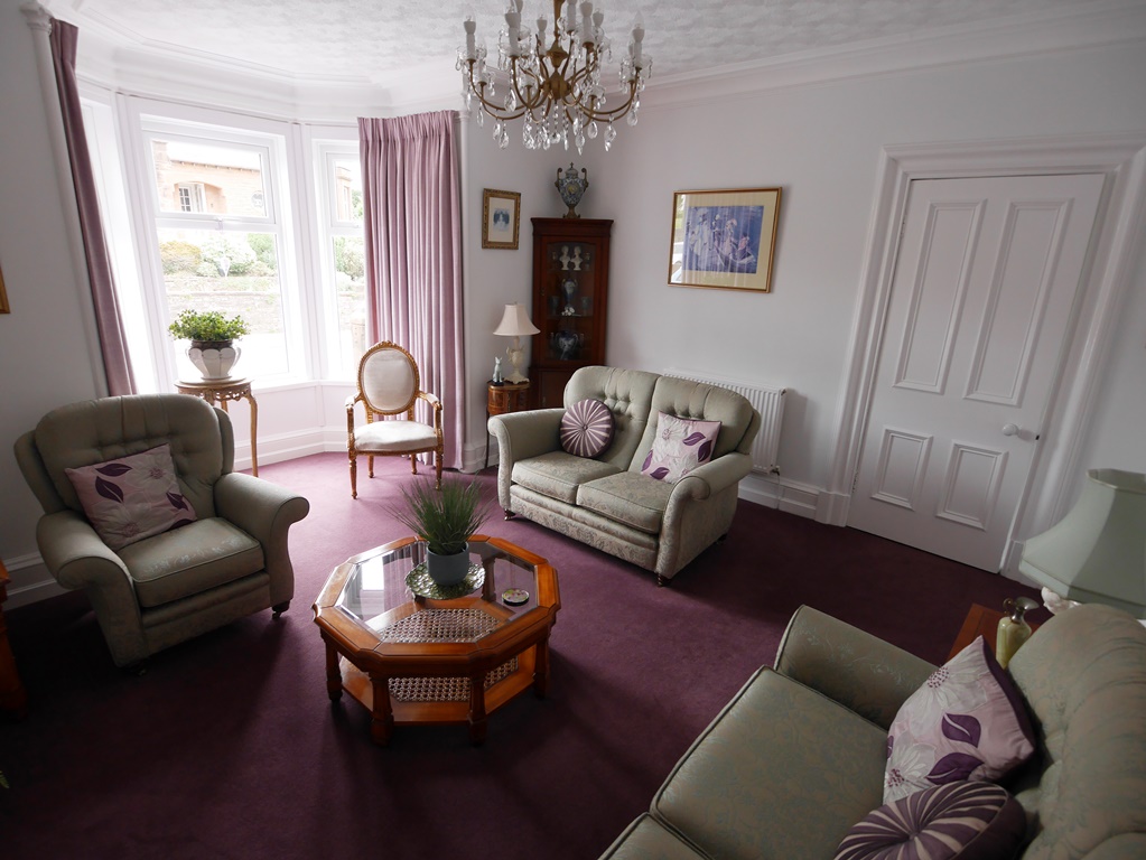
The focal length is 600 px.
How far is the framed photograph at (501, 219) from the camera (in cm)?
424.9
